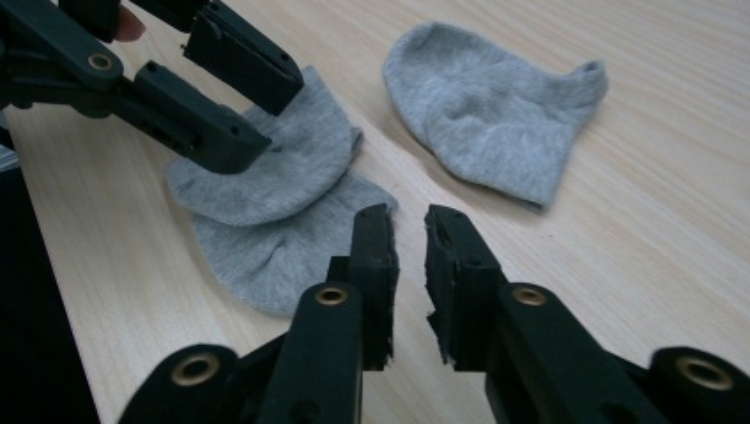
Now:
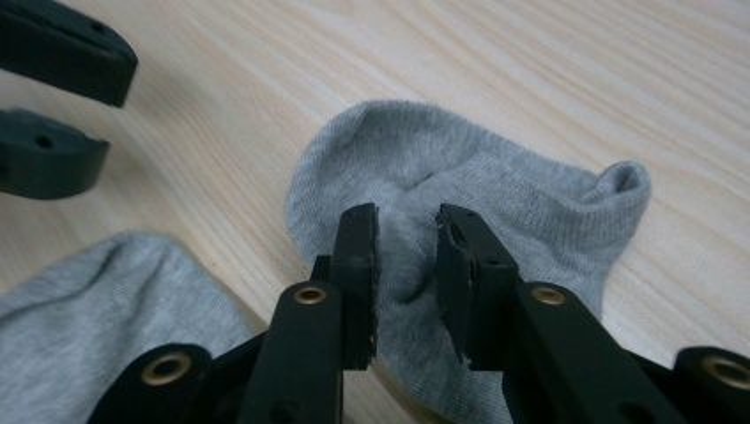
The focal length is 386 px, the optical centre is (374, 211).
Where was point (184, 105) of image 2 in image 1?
[313, 40]
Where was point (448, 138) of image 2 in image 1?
[482, 54]
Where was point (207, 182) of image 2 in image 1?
[327, 78]
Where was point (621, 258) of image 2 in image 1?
[591, 127]
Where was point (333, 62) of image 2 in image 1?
[408, 23]
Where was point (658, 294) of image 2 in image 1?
[615, 147]
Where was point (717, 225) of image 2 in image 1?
[658, 116]
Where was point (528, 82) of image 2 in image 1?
[537, 39]
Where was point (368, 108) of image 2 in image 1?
[436, 26]
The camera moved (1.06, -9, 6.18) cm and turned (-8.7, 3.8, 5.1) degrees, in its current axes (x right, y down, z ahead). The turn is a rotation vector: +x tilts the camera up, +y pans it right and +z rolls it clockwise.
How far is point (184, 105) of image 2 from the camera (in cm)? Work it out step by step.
In image 1: (313, 40)
Lens distortion: small
With the camera's turn undone = (313, 40) rotated by (8.7, -3.8, -5.1) degrees = (261, -31)
Shift in y = -31 - 105 = -136 px
Pixels from centre = -31 - 211 = -242 px
Depth = (focal length * move down - pixels from centre * move ahead) / shift = (386 * (-9) - (-242) * 6.18) / (-136) = (-3474 - (-1495.56)) / (-136) = -1978.44 / (-136) = 14.5 cm
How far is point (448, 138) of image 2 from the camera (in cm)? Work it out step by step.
In image 1: (482, 54)
Lens distortion: small
With the camera's turn undone = (482, 54) rotated by (8.7, -3.8, -5.1) degrees = (444, -25)
Shift in y = -25 - 138 = -163 px
Pixels from centre = -25 - 211 = -236 px
Depth = (focal length * move down - pixels from centre * move ahead) / shift = (386 * (-9) - (-236) * 6.18) / (-163) = (-3474 - (-1458.48)) / (-163) = -2015.52 / (-163) = 12.4 cm
